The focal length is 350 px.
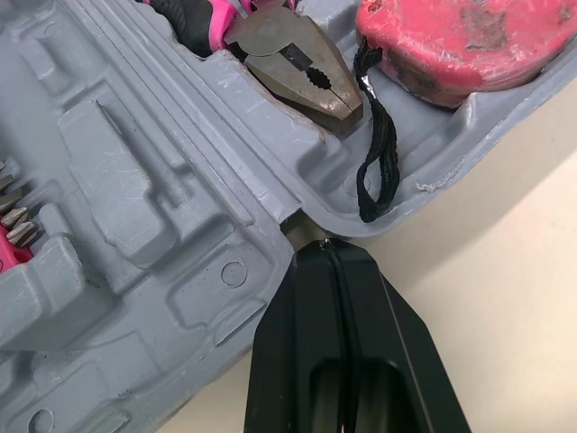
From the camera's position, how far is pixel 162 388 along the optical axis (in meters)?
0.094

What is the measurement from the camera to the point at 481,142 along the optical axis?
0.097 m

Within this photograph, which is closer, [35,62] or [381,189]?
[381,189]

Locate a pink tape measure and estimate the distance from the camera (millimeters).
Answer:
(450, 35), 107 millimeters

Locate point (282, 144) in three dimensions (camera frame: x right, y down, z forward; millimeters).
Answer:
(-2, -23, 111)

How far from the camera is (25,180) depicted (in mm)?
128

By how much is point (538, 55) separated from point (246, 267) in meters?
0.102

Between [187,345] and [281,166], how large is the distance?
5.9cm

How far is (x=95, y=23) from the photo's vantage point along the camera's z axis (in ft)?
0.465

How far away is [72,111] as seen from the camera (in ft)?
0.415

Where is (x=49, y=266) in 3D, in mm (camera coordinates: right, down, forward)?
(-75, 15, 109)

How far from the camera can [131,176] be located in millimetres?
115

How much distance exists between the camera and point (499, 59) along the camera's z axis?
10.0cm

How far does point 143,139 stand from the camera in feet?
0.401

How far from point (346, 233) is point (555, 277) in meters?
0.066

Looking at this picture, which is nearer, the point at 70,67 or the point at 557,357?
the point at 557,357

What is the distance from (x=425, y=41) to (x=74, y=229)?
128 millimetres

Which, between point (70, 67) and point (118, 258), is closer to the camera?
point (118, 258)
